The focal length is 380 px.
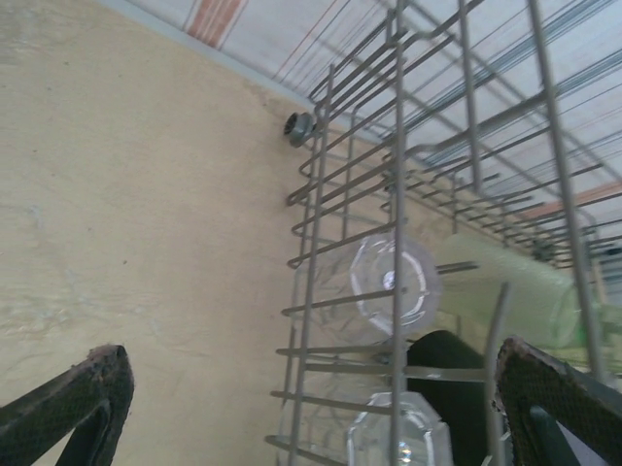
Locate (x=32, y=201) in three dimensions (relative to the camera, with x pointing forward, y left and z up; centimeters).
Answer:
(25.1, 18.4, 2.0)

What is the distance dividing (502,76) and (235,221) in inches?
12.97

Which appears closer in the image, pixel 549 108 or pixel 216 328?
pixel 549 108

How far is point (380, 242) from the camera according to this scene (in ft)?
0.793

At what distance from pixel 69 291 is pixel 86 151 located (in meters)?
0.104

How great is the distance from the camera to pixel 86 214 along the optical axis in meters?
0.268

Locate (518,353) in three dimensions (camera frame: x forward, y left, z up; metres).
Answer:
(0.085, -0.048, -0.028)

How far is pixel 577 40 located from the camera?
14.35 inches

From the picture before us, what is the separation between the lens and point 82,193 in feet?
0.885

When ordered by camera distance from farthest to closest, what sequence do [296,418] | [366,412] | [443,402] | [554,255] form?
[554,255] > [443,402] > [296,418] > [366,412]

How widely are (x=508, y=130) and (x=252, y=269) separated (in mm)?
383

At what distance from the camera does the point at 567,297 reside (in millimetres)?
297

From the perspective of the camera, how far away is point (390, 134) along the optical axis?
0.498 meters

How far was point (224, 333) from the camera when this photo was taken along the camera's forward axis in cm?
29.9

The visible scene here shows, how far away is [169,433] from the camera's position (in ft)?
0.845

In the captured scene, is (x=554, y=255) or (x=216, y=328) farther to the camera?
(x=554, y=255)

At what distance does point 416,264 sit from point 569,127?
14.85 inches

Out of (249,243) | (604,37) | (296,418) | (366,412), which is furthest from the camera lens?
(604,37)

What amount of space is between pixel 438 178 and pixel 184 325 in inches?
15.74

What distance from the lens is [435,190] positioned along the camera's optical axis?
516 millimetres

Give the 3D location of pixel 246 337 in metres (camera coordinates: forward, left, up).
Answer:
(0.309, 0.050, -0.087)

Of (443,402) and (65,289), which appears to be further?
(443,402)

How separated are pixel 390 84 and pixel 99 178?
0.989 ft
